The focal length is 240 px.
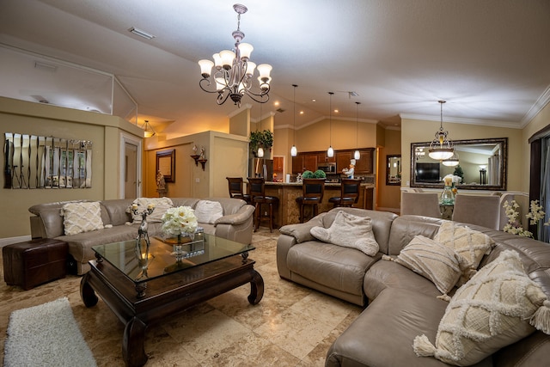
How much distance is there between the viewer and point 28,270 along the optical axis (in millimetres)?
2559

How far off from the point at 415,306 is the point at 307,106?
6.67 meters

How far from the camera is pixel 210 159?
6.18m

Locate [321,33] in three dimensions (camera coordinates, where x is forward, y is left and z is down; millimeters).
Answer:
(2881, -558, -1792)

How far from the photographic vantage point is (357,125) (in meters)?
8.31

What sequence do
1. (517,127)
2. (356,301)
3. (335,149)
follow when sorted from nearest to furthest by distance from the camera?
(356,301) → (517,127) → (335,149)

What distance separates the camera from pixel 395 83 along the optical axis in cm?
415

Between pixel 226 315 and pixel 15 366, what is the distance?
134cm

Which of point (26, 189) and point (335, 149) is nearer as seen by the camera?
point (26, 189)

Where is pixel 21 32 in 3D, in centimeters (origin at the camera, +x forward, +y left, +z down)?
(355, 372, -222)

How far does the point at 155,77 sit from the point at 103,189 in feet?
8.45

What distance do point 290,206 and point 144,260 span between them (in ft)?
11.7

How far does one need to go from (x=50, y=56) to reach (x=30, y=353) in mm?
4780

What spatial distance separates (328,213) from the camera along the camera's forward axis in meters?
3.22

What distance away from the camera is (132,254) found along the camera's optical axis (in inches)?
87.0

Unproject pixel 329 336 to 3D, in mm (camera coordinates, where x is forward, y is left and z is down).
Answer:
(1865, -421, 1180)

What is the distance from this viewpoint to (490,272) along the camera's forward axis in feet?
3.92

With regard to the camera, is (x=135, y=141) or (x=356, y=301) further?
(x=135, y=141)

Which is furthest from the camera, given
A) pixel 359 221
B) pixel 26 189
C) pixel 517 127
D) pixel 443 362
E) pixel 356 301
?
pixel 517 127

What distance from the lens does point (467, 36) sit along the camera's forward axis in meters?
2.48

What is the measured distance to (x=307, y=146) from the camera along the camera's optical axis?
31.0ft

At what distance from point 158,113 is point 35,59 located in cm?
311
